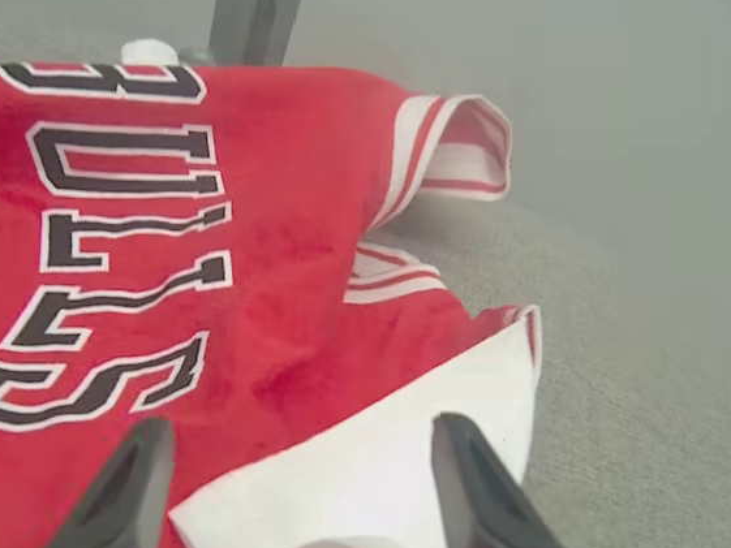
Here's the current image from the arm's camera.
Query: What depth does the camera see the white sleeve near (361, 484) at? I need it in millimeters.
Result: 142 mm
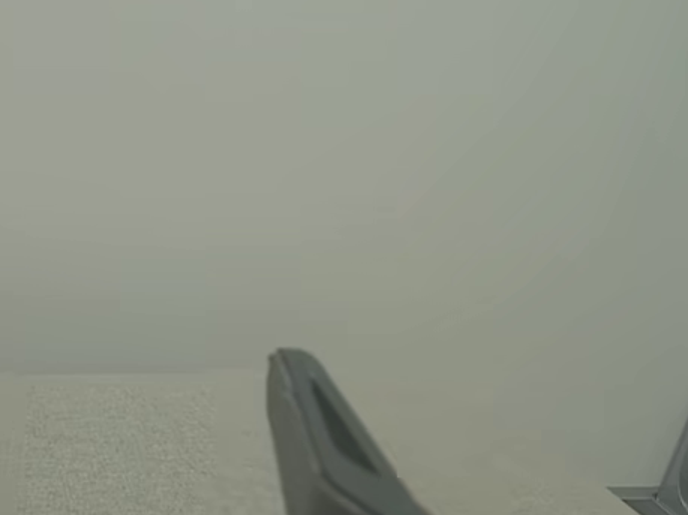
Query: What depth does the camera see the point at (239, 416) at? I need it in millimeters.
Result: 431 mm
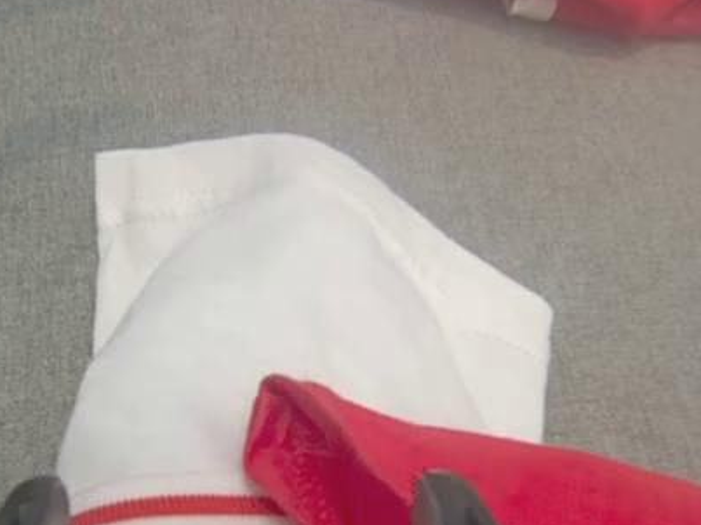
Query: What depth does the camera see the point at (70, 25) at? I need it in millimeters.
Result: 227 mm
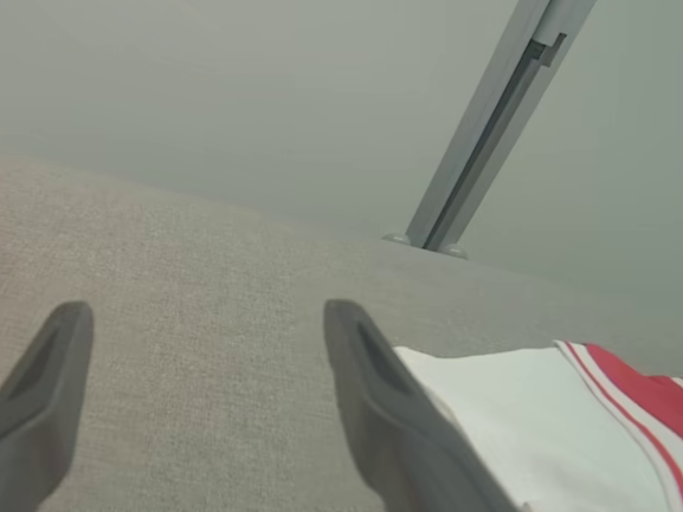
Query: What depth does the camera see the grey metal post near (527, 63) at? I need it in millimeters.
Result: 646 mm
